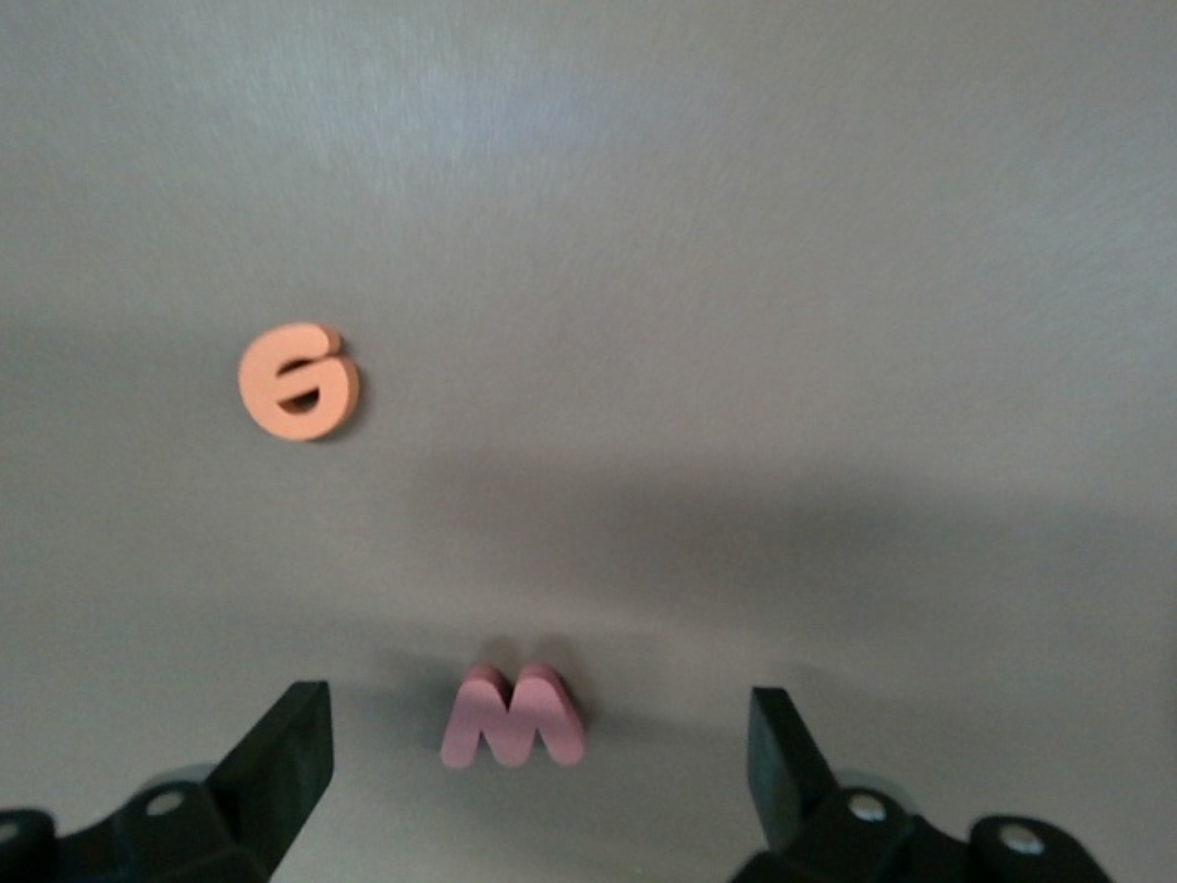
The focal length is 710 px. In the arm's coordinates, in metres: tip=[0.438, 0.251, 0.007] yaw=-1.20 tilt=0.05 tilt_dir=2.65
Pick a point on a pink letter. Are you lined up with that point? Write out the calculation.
Pink letter: pixel (541, 709)
Spot straight below the gripper: (550, 681)
Gap right in the image ≈ -0.003 m
Gap up in the image ≈ -0.007 m
Image right, in the arm's axes = (cos(yaw), sin(yaw)) = (cos(-1.20), sin(-1.20)) = (0.362, -0.932)
Image up, in the arm's axes = (-sin(yaw), cos(yaw)) = (0.932, 0.362)
Move = gap right × image right + gap up × image up = -0.003 × (0.362, -0.932) + (-0.007) × (0.932, 0.362) = (-0.008, 0.000) m
New position = tip + move = (0.438, 0.251) + (-0.008, 0.000) = (0.430, 0.251) m
Length of the move = √((-0.008)² + 0.000²) = 0.008 m
Lined up (within 0.02 m)? 0.008 < 0.02, so yes
